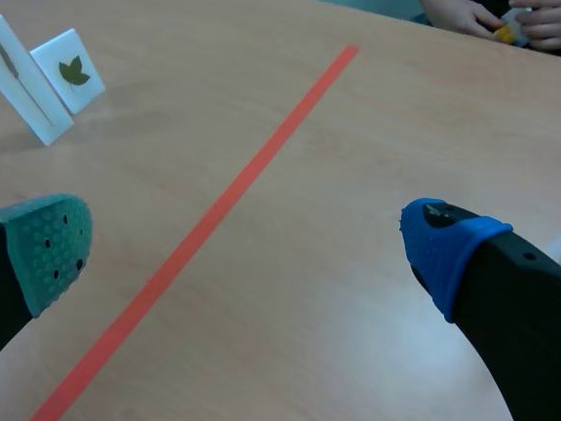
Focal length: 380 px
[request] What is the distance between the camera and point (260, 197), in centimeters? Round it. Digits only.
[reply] 41
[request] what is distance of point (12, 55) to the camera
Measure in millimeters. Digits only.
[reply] 411
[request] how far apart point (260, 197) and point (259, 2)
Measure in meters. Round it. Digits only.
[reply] 0.41
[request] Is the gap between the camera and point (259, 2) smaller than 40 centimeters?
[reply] no
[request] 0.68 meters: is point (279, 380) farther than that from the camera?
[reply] no
